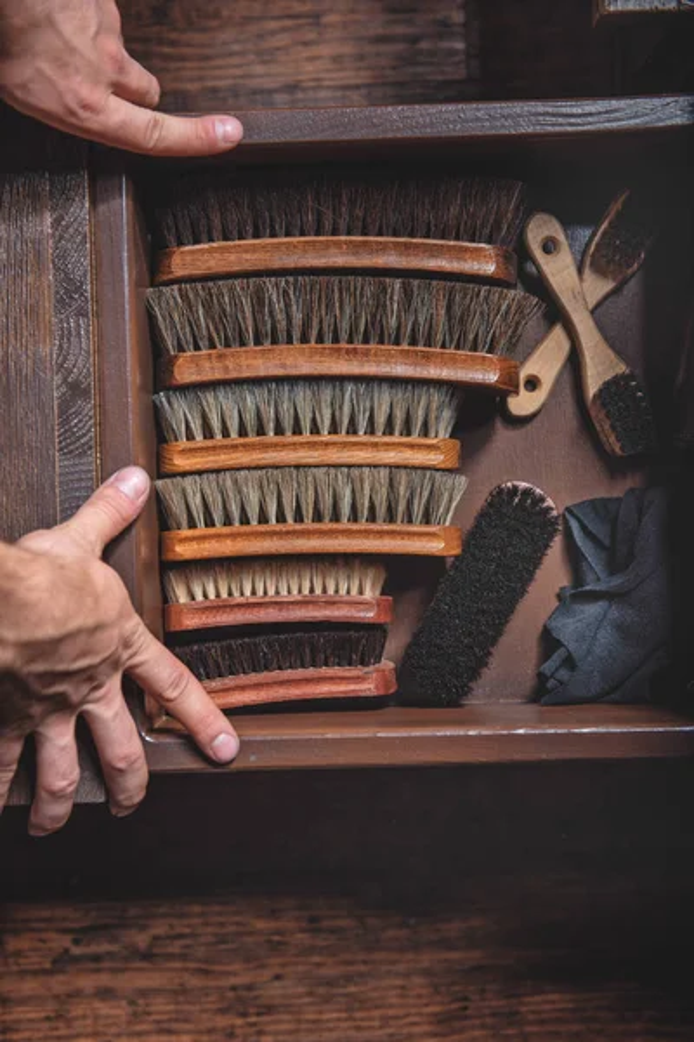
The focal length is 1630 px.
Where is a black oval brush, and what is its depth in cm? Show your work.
Pixel: (477, 596)
Edges: (419, 704), (538, 488)
Size in the image = √((538 − 419)² + (704 − 488)²) = 247 px
Actual size ≈ 14.9 cm
Depth = focal length × actual size / size in the image = 1630 × 14.9 / 247 = 98.3 cm
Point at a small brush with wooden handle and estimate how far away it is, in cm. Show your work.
Pixel: (592, 348)
Edges: (535, 214), (637, 454)
Size in the image = √((637 − 535)² + (454 − 214)²) = 261 px
Actual size ≈ 15.9 cm
Depth = focal length × actual size / size in the image = 1630 × 15.9 / 261 = 99.3 cm
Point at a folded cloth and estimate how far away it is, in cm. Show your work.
Pixel: (611, 603)
Edges: (592, 700), (635, 488)
Size in the image = √((635 − 592)² + (700 − 488)²) = 216 px
Actual size ≈ 13.0 cm
Depth = focal length × actual size / size in the image = 1630 × 13.0 / 216 = 98.1 cm
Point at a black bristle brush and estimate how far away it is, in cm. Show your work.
Pixel: (339, 224)
Edges: (155, 224), (519, 224)
Size in the image = 519 − 155 = 364 px
Actual size ≈ 21.0 cm
Depth = focal length × actual size / size in the image = 1630 × 21.0 / 364 = 94.0 cm
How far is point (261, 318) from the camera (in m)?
0.941
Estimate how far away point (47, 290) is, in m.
0.896
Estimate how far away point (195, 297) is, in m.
0.935
